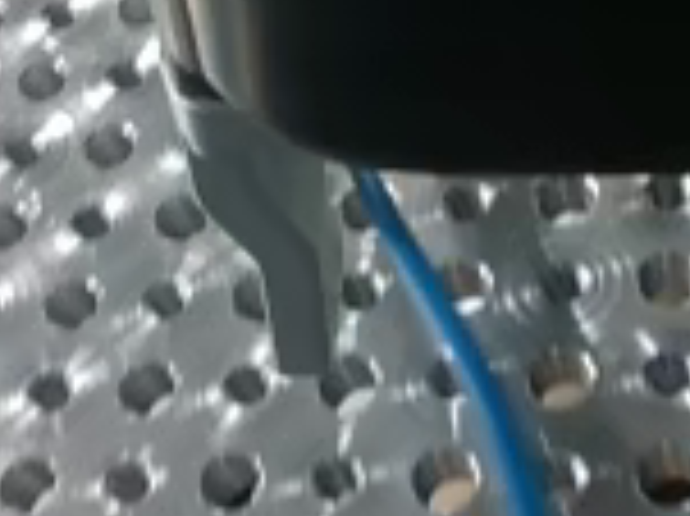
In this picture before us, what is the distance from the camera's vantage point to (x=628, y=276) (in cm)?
18.1

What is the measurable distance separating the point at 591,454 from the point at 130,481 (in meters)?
0.061

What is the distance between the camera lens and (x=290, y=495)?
17.8 cm

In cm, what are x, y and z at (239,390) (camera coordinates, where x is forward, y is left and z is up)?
(18.9, 1.4, -1.8)

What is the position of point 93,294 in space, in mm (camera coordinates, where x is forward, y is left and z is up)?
(204, 36, -5)

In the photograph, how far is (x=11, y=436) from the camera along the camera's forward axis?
194 millimetres

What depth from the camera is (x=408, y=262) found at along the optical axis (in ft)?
0.628

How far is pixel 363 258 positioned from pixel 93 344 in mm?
40

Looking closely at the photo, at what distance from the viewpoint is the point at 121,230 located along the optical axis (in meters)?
0.209

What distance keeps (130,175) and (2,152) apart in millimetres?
23

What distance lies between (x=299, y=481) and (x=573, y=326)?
41mm

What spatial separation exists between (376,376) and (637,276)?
37 mm

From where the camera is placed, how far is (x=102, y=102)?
0.735 ft

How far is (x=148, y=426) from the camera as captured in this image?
189mm

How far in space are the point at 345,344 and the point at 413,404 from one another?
0.55 inches

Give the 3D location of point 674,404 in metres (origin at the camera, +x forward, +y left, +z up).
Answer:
(0.170, -0.041, -0.018)

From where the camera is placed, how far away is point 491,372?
17.9cm

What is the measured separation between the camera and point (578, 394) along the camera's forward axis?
0.175 meters
